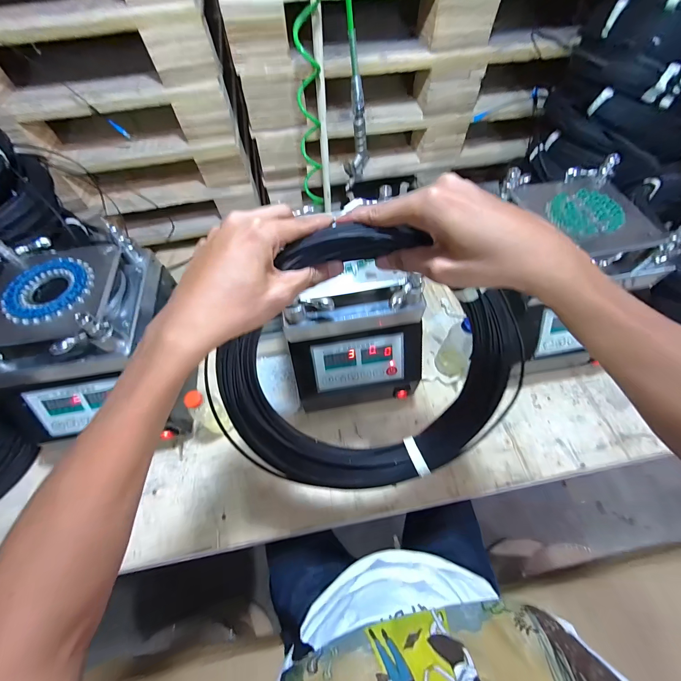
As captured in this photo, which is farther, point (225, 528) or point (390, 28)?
point (390, 28)

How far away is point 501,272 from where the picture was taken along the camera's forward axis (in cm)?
21.0

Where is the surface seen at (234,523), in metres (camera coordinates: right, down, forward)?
(-0.185, 0.318, 0.522)

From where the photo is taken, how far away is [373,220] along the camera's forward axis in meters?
0.244

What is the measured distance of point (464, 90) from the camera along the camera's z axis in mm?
749

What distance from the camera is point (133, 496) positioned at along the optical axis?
23.0 cm

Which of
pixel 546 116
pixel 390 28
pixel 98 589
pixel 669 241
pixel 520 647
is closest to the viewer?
pixel 98 589

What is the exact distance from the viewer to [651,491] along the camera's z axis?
1051mm

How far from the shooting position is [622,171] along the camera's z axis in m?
0.581

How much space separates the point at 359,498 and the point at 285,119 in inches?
33.98

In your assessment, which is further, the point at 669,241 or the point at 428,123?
the point at 428,123

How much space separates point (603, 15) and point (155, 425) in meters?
0.989

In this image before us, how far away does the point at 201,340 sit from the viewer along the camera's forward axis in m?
0.214

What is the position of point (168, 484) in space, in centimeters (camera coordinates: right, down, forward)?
(-31.8, 26.7, 55.6)

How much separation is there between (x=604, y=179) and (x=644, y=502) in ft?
4.000

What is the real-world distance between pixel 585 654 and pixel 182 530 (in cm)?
54.7

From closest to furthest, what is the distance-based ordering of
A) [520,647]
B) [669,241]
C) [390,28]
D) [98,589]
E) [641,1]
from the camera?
[98,589] → [520,647] → [669,241] → [641,1] → [390,28]

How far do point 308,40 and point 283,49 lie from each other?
0.070 metres

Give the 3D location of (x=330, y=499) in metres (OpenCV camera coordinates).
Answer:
(-0.018, 0.281, 0.528)

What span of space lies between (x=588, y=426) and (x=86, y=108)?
1.234m

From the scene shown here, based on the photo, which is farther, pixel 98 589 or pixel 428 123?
pixel 428 123

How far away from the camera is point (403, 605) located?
387 mm

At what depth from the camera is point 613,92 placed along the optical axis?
0.582 meters
